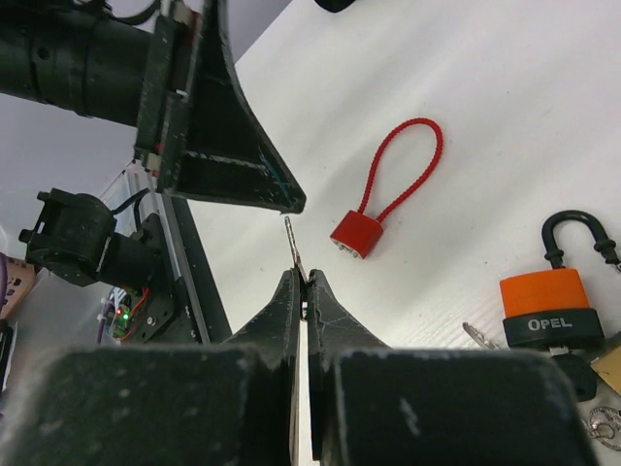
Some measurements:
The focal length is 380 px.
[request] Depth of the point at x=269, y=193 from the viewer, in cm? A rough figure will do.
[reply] 22 centimeters
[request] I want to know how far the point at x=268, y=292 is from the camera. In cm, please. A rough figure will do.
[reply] 37 centimeters
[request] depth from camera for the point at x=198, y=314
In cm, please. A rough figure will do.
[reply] 42 centimeters
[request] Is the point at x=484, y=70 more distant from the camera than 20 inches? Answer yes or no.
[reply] no
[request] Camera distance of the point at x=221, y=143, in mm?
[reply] 200 millimeters
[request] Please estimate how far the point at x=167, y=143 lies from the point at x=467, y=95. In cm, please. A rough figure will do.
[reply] 26 centimeters
